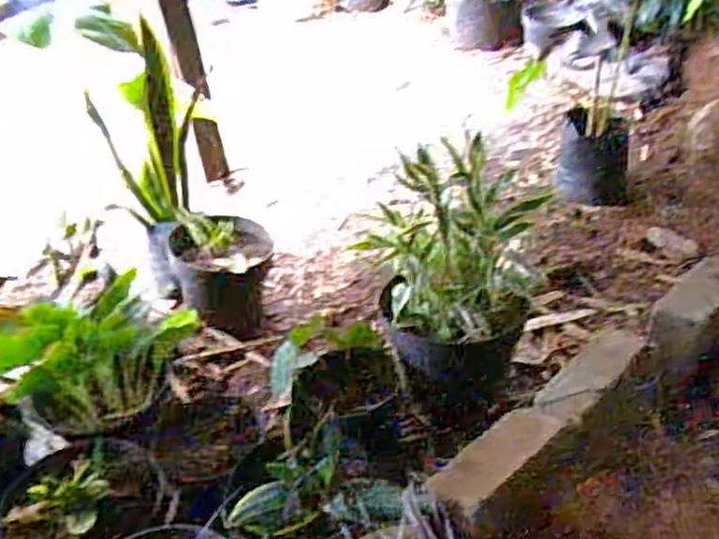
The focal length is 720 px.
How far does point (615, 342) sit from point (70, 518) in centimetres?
73.3

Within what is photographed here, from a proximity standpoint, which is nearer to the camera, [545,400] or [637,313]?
[545,400]

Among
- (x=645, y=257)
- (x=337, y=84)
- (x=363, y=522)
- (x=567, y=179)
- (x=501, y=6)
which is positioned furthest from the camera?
(x=337, y=84)

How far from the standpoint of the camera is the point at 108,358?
3.263 ft

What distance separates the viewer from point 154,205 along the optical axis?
1.336 m

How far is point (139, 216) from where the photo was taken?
1.316 meters

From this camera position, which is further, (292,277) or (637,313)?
(292,277)

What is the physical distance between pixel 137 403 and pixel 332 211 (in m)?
0.774

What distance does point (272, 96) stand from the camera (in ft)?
8.326

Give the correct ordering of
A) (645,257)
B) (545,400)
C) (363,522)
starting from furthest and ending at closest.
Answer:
(645,257), (545,400), (363,522)

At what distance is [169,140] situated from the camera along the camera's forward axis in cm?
126.9

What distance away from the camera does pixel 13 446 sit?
36.72 inches

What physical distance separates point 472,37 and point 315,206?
1077 millimetres

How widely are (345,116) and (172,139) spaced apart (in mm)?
1185

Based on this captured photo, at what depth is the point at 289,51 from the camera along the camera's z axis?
2.799m

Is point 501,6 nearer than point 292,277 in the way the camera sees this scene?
No

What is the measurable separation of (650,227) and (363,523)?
3.082 feet

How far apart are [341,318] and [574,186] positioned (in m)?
0.622

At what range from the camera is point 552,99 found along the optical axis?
6.135ft

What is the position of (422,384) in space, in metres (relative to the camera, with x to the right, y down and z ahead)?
(0.087, 0.158, 0.980)

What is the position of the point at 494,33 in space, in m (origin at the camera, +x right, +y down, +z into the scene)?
(0.440, -0.763, 2.351)

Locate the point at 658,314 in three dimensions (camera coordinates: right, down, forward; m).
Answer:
(0.445, 0.067, 1.040)

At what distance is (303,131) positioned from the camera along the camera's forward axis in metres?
2.364
